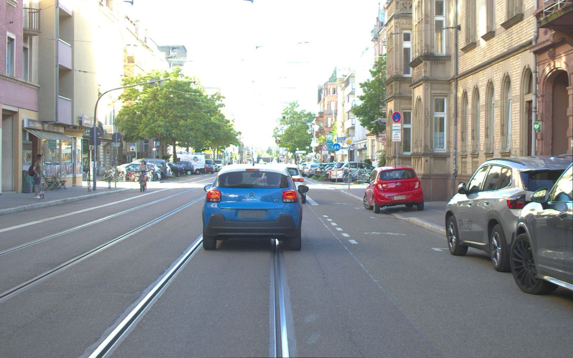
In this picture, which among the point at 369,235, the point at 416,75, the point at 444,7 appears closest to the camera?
the point at 369,235

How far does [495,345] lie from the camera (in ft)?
28.3

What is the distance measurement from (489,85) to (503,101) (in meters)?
1.20

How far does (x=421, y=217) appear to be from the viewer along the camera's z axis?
28.3 metres

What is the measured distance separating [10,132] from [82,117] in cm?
1159

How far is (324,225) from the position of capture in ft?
82.0

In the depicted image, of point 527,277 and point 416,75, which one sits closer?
point 527,277

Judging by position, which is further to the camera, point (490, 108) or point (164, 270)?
point (490, 108)

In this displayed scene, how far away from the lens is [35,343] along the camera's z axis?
337 inches

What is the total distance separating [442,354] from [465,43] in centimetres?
3054

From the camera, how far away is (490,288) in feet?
41.7

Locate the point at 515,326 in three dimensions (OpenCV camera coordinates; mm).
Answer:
(2186, 1424, 9682)

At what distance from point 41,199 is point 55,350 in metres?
30.6

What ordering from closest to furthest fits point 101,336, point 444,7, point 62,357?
point 62,357
point 101,336
point 444,7

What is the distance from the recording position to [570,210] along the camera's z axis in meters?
10.4

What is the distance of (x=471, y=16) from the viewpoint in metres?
36.8

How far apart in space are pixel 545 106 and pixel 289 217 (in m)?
11.7

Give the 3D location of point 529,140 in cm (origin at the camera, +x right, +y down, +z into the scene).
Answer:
(673, -95, 2807)

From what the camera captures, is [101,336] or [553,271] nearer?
[101,336]

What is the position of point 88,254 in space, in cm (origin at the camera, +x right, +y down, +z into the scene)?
(-322, 129, 1676)

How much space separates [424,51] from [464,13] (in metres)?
3.82

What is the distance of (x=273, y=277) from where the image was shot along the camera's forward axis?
1353 cm

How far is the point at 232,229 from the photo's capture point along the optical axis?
16662mm
